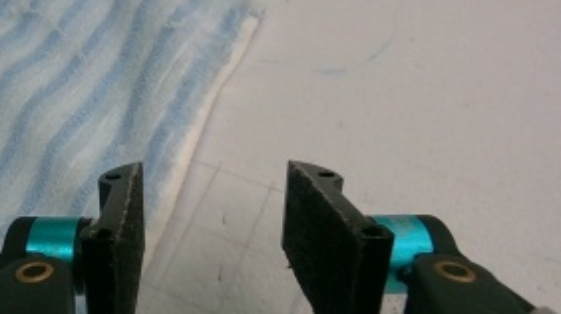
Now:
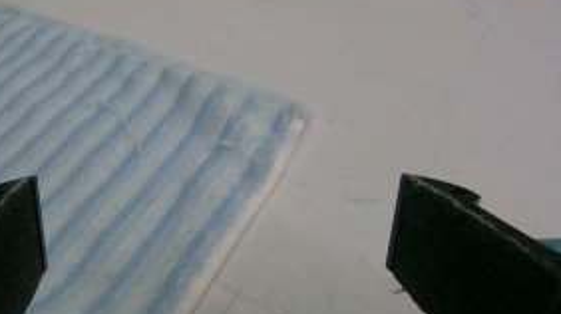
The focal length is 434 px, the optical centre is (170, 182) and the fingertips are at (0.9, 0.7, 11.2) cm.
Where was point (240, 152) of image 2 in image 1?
[191, 47]
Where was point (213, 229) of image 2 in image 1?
[173, 126]
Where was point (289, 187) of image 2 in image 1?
[255, 65]
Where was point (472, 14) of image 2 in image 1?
out of view
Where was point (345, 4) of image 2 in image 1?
out of view
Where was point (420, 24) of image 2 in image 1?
out of view
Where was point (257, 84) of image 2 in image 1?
out of view
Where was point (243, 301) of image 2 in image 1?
[225, 176]
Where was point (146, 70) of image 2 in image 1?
out of view
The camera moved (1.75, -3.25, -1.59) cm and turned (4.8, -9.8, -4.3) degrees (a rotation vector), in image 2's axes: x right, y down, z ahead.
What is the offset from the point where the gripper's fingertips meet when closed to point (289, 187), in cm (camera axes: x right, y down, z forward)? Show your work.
Same point in image 1: (255, 65)
Lens distortion: small
With the camera's turn undone = (255, 65) rotated by (-4.8, 9.8, 4.3) degrees = (341, 108)
Parallax in y = 108 − 187 = -79 px
Pixels from centre = 108 − 182 = -74 px
Depth = (focal length × move down − pixels from centre × move ahead) ÷ parallax = (434 × (-3.25) − (-74) × (-1.59)) ÷ (-79) = (-1410.5 − 117.66) ÷ (-79) = -1528.16 ÷ (-79) = 19.3 cm
Right of the camera = (x − centre x) × depth ÷ focal length = (289 − 170) × 19.3 ÷ 434 = 5.3 cm
Down from the camera = (y − centre y) × depth ÷ focal length = (187 − 182) × 19.3 ÷ 434 = 0.2 cm
From the fingertips = (right, down, depth) − fingertips = (5.3, 0.2, 19.3) − (0.9, 0.7, 11.2) = (4.4, -0.5, 8.1) cm
Between the fingers? no
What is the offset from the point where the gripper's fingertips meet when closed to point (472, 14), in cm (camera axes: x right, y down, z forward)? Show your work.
Same point in image 1: out of view, so can't triangulate
Depth ≈ 24.8 cm
Right of the camera ≈ 17.5 cm
Down from the camera ≈ -9.7 cm
From the fingertips = (right, down, depth) − fingertips = (17.5, -9.7, 24.8) − (0.9, 0.7, 11.2) = (16.6, -10.4, 13.6) cm
Between the fingers? no
